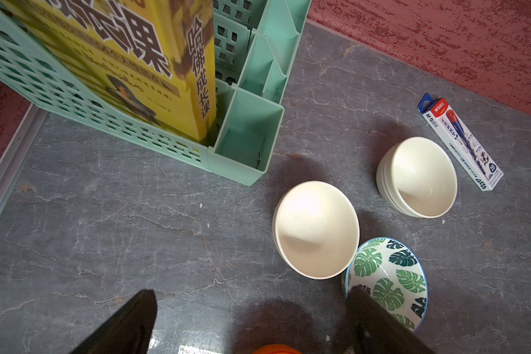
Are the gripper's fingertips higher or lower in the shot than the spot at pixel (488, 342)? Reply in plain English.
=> In the shot, the gripper's fingertips appear higher than the spot at pixel (488, 342).
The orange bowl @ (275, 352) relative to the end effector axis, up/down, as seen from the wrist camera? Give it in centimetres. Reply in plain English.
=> In the end effector frame, the vertical misalignment between the approach axis and the orange bowl @ (275, 352) is 17.8 cm down.
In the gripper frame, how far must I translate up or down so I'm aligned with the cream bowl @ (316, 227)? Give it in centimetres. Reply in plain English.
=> The up/down offset of the cream bowl @ (316, 227) from the tool axis, in the end effector's frame, is 11.2 cm down.
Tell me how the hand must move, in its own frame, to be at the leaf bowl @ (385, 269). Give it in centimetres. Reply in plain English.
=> Measured from the fingertips in the gripper's own frame, the leaf bowl @ (385, 269) lies 21.0 cm right, 17.0 cm down and 16.4 cm forward.
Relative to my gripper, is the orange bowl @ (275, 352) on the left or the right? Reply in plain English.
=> The side of the gripper that the orange bowl @ (275, 352) is on is the right.
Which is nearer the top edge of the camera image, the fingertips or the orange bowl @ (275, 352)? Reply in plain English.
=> The fingertips are nearer the top of the camera image than the orange bowl @ (275, 352).
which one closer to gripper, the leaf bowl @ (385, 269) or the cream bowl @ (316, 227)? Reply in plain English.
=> Between the cream bowl @ (316, 227) and the leaf bowl @ (385, 269), the end-of-arm tool is nearest to the cream bowl.
